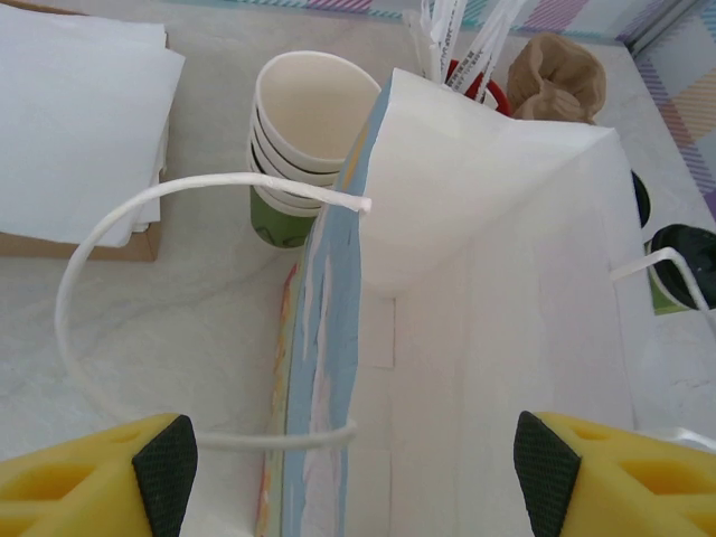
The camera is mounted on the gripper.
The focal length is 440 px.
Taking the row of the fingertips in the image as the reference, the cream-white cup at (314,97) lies above it.
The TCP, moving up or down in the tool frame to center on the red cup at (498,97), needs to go 1.4 inches up.
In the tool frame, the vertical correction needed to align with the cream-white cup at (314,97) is 1.8 inches up.
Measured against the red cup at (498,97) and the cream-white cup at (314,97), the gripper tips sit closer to the cream-white cup.
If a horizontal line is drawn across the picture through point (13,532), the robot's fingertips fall above it.
